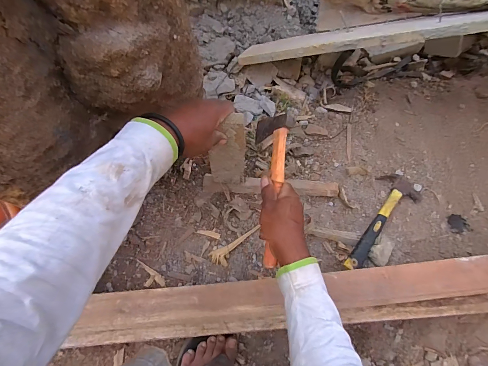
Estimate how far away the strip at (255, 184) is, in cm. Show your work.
Edge pixels: (203, 183), (338, 188)
Physical span ≈ 31.3 cm
Apparent span = √((338 - 203)² + (188 - 183)²) = 135 px
Focal length ≈ 290 px
Distance = focal length × physical span / apparent span = 290 × 31.3 / 135 = 67.2 cm
